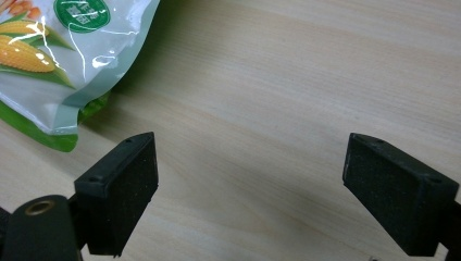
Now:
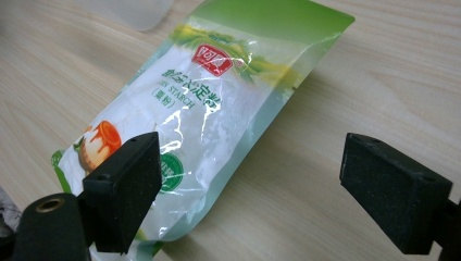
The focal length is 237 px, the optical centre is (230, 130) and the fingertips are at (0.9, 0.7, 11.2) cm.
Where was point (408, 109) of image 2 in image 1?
out of view
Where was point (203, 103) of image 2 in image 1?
out of view
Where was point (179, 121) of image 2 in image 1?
out of view
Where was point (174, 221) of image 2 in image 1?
[101, 66]
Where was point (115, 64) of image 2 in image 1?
out of view
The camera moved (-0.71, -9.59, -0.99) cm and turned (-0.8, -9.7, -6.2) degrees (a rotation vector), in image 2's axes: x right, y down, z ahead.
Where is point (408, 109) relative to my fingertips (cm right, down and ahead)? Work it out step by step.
Match in image 1: out of view, so can't triangulate
Depth: about 15.4 cm
Right of the camera = (x - centre x) * depth / focal length = (408 - 230) * 15.4 / 237 = 11.6 cm
Down from the camera = (y - centre y) * depth / focal length = (109 - 130) * 15.4 / 237 = -1.4 cm
Offset = (right, down, depth) - fingertips = (11.6, -1.4, 15.4) - (0.9, 0.7, 11.2) = (10.7, -2.1, 4.2) cm
Would closing now pinch that exact spot? no
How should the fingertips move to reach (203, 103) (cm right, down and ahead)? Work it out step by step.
Match in image 1: out of view, so can't triangulate
Depth: about 15.5 cm
Right of the camera = (x - centre x) * depth / focal length = (203 - 230) * 15.5 / 237 = -1.8 cm
Down from the camera = (y - centre y) * depth / focal length = (103 - 130) * 15.5 / 237 = -1.8 cm
Offset = (right, down, depth) - fingertips = (-1.8, -1.8, 15.5) - (0.9, 0.7, 11.2) = (-2.7, -2.5, 4.3) cm
Would closing now pinch that exact spot? no
